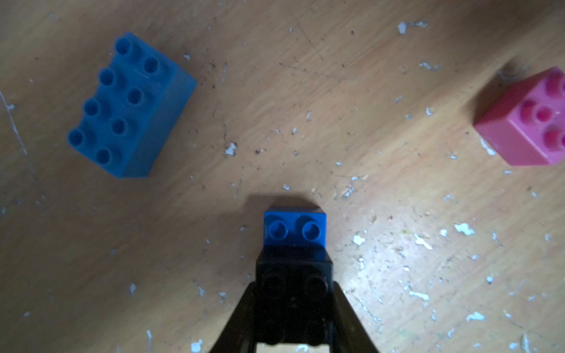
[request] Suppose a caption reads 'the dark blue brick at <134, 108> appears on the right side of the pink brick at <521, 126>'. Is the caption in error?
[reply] yes
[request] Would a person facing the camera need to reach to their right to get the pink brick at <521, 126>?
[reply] no
